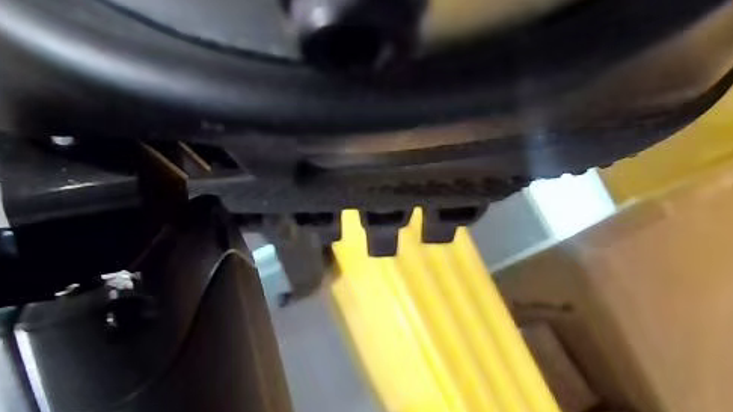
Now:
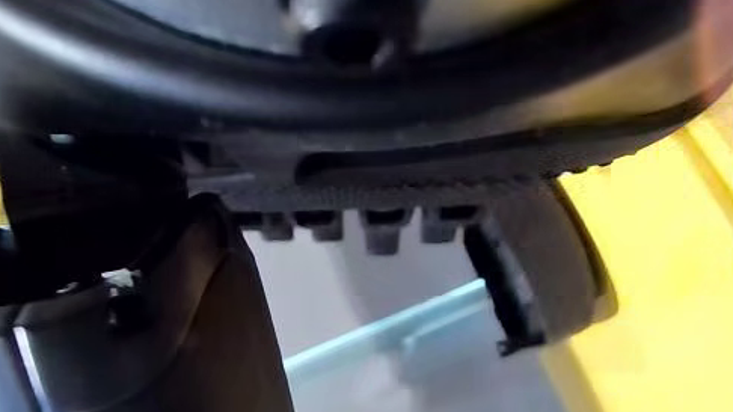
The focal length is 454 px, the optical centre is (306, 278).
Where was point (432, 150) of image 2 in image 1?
on the gripper
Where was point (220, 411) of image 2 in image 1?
on the gripper
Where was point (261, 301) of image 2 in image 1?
on the gripper
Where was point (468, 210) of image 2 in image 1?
on the gripper
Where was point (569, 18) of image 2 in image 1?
on the gripper
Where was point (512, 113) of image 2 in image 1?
on the gripper
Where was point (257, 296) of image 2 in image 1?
on the gripper
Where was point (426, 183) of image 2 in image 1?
on the gripper
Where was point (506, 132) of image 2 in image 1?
on the gripper
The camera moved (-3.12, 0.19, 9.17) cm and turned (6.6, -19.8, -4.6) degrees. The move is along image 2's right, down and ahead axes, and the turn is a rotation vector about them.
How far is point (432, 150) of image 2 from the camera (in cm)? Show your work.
Match in image 1: it moves with the camera, so can't triangulate
Depth ≈ 7.0 cm
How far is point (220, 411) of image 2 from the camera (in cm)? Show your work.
Match in image 1: it moves with the camera, so can't triangulate
Depth ≈ 6.7 cm
